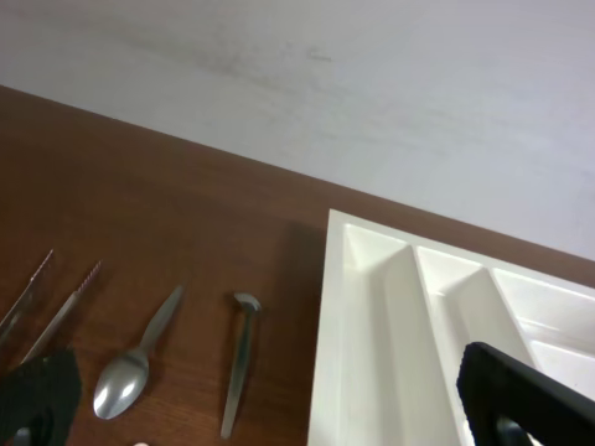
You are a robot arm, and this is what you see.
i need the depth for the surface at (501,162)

Roughly 593 mm from the viewpoint.

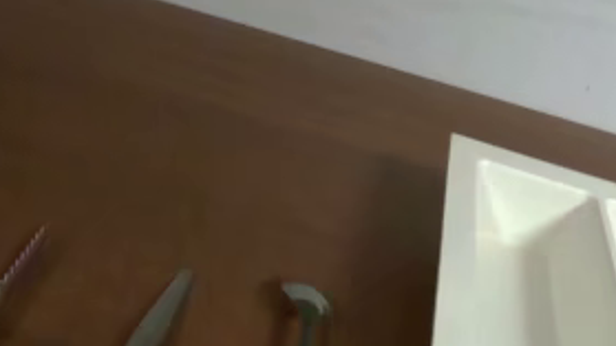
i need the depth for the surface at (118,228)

Roughly 377 mm from the viewpoint.

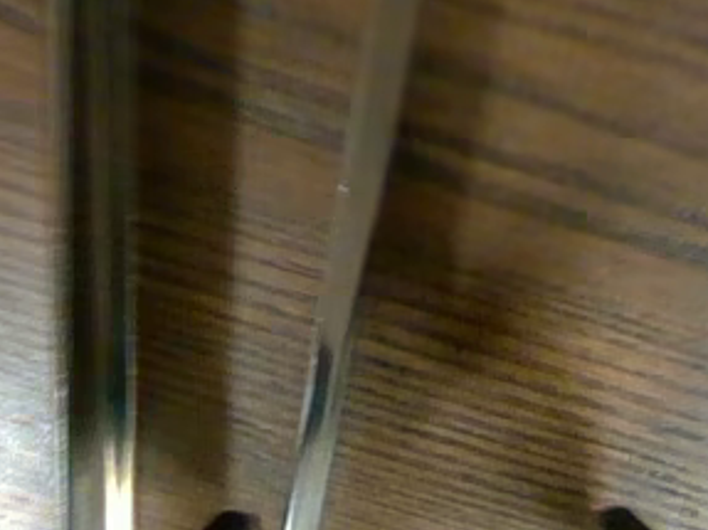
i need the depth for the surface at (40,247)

Roughly 108 mm from the viewpoint.

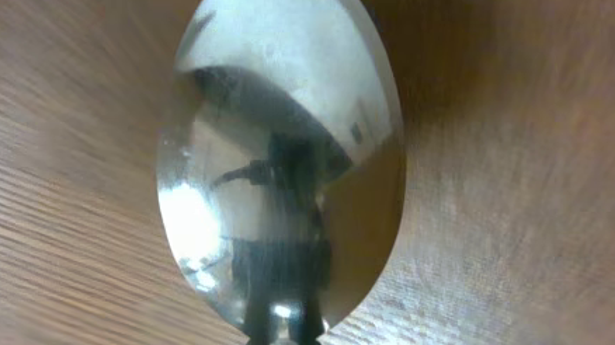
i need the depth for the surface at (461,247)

Roughly 105 mm from the viewpoint.

